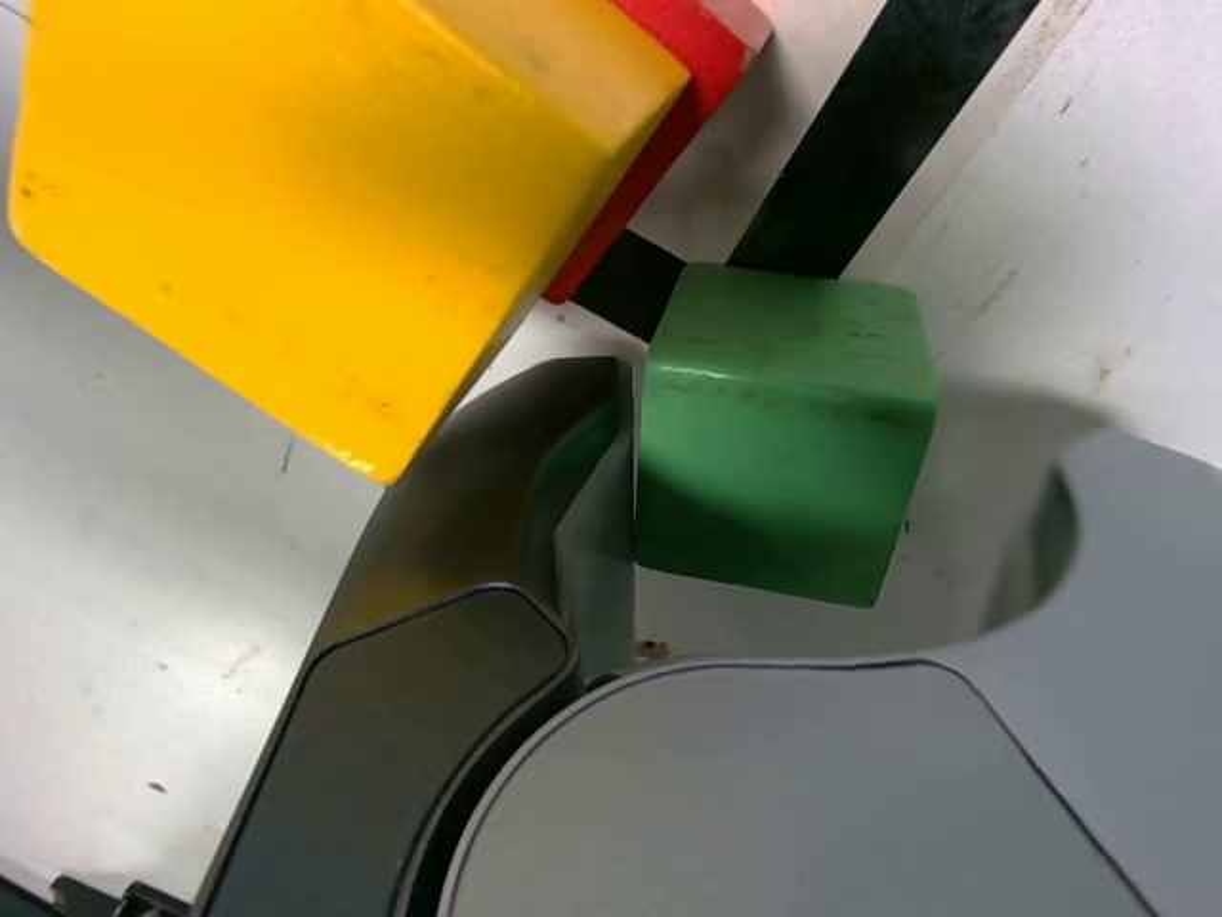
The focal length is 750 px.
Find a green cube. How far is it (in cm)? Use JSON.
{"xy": [783, 440], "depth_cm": 9.7}
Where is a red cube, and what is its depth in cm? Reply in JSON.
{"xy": [697, 58], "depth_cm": 7.9}
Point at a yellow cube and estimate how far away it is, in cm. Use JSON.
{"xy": [327, 191], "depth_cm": 5.6}
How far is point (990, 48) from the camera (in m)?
0.105
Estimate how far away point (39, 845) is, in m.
0.393
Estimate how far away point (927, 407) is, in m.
0.090
